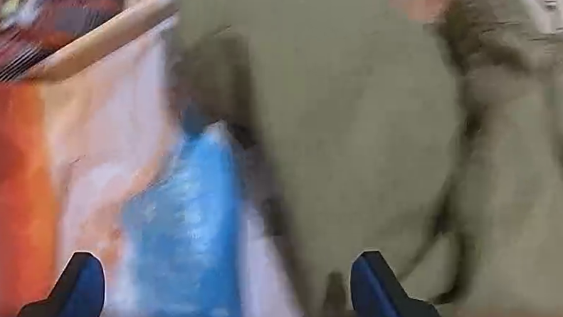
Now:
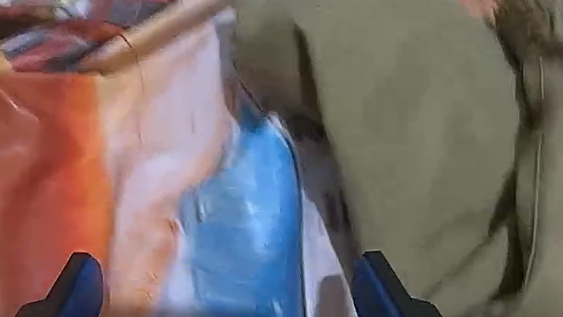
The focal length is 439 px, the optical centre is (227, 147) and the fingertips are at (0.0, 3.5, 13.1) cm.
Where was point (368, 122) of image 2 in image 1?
[308, 128]
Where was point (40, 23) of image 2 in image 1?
out of view
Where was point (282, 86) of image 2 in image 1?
[220, 94]
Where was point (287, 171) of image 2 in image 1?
[229, 177]
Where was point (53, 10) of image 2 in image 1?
[0, 19]
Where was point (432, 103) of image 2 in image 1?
[372, 107]
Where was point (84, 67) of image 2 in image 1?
[29, 76]
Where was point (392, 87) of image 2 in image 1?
[333, 93]
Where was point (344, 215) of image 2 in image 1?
[280, 220]
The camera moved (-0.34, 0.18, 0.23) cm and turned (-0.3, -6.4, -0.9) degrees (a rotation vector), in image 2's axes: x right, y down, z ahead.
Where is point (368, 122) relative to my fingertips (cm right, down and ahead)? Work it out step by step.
Match in image 1: (308, 128)
Lens distortion: small
Corrected for the turn = (308, 128) rotated by (0.3, 6.4, 0.9) degrees = (360, 127)
Disparity in x = 360 - 368 = -8 px, too small to triangulate
Estimated depth: about 13.6 cm
Right of the camera = (x - centre x) * depth / focal length = (368 - 227) * 13.6 / 439 = 4.4 cm
Down from the camera = (y - centre y) * depth / focal length = (122 - 147) * 13.6 / 439 = -0.8 cm
Offset = (right, down, depth) - fingertips = (4.4, -0.8, 13.6) - (0.0, 3.5, 13.1) = (4.4, -4.3, 0.5) cm
Between the fingers? no
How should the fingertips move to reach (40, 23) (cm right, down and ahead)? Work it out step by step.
Match in image 1: out of view, so can't triangulate
Estimated depth: about 22.0 cm
Right of the camera: about -10.3 cm
Down from the camera: about -6.9 cm
Offset = (right, down, depth) - fingertips = (-10.3, -6.9, 22.0) - (0.0, 3.5, 13.1) = (-10.3, -10.4, 8.9) cm
Between the fingers? no
